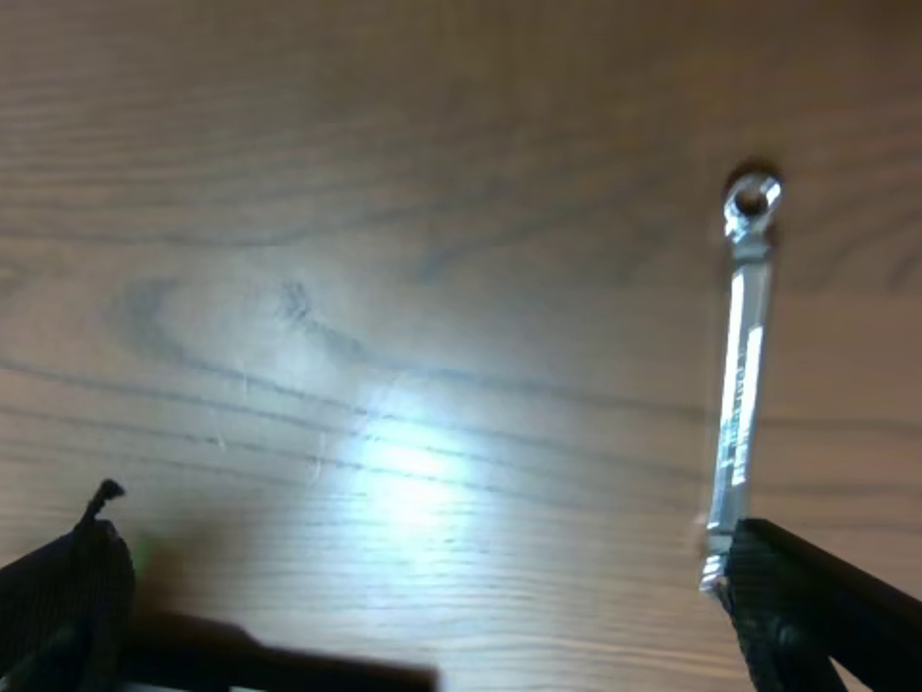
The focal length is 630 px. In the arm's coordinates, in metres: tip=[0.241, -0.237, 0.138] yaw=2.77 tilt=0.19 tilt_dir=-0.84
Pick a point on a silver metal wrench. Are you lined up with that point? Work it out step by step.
Silver metal wrench: at (755, 193)
Going straight down, the gripper lands at: (491, 302)
Offset right in the image ~ 0.084 m
Offset up in the image ~ 0.043 m
Image right, in the arm's axes = (cos(yaw), sin(yaw)) = (cos(2.77), sin(2.77)) = (-0.932, 0.363)
Image up, in the arm's axes = (-sin(yaw), cos(yaw)) = (-0.363, -0.932)
Move = offset right * image right + offset up * image up = 0.084 * (-0.932, 0.363) + 0.043 * (-0.363, -0.932) = (-0.094, -0.010) m
Target = tip + move = (0.241, -0.237) + (-0.094, -0.010) = (0.147, -0.247) m
Distance to move = sqrt((-0.094)**2 + (-0.010)**2) = 0.095 m
Lined up (within 0.02 m)? 0.095 >= 0.02, so no
